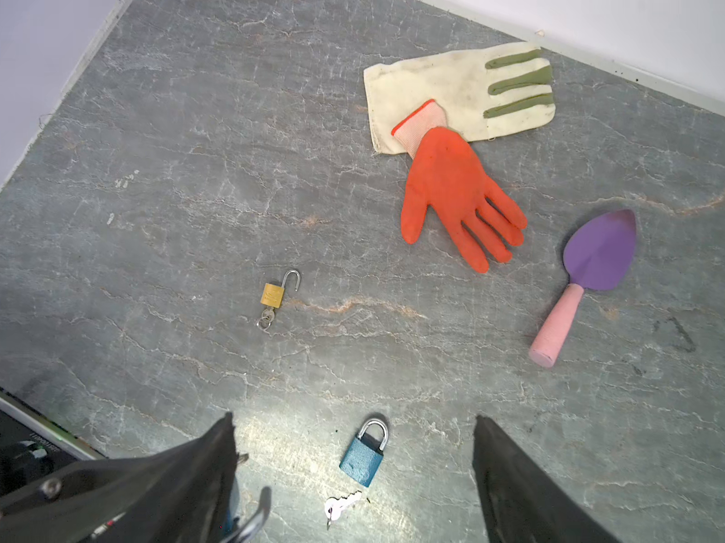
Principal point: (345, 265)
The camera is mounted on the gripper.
(1) Report the vector from the camera to the pink handle as three numbers in cm, with axes x forward, y left, z up.
Solution: 32.9, -21.1, -8.0
(2) Locate the thin metal key in 3D relative to the camera. Output x, y, z in cm, where the axes are x forward, y left, z up.
Solution: 33.5, 2.0, -25.3
